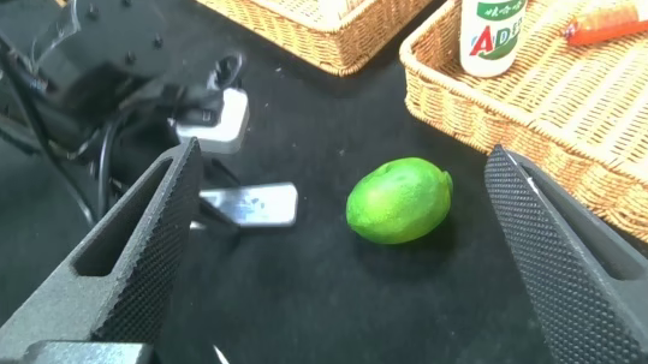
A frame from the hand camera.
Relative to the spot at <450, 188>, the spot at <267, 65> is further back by 0.187 m.
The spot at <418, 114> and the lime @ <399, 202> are 0.133 m apart.
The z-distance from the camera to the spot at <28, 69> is 0.223 m.
